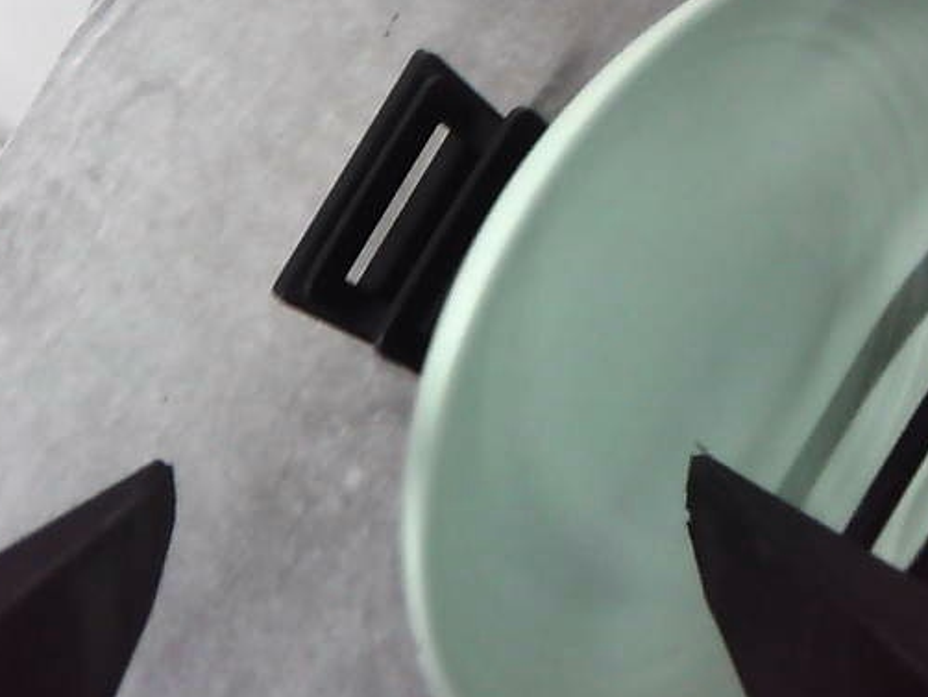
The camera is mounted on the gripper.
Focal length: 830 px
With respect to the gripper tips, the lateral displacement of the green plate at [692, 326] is 6 cm to the right.
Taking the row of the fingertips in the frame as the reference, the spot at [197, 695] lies below it.
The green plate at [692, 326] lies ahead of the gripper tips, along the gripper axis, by 8 cm.
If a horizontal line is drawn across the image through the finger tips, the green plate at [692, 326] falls above it.
